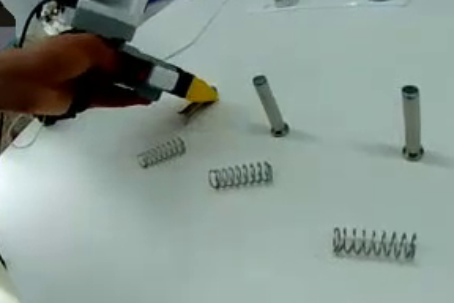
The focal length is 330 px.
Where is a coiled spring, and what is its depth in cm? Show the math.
Location: (249, 174)
Opposite edges: (208, 181), (271, 170)
Size in pixels = √((271 − 208)² + (181 − 170)²) = 64 px
Real size ≈ 5.5 cm
Distance = focal length × real size ÷ size in pixels = 330 × 5.5 ÷ 64 = 28.4 cm
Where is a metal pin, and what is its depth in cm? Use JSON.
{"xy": [281, 127], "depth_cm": 29.0}
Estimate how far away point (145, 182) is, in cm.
31.9
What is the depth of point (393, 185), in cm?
21.4
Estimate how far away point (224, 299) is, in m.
0.201
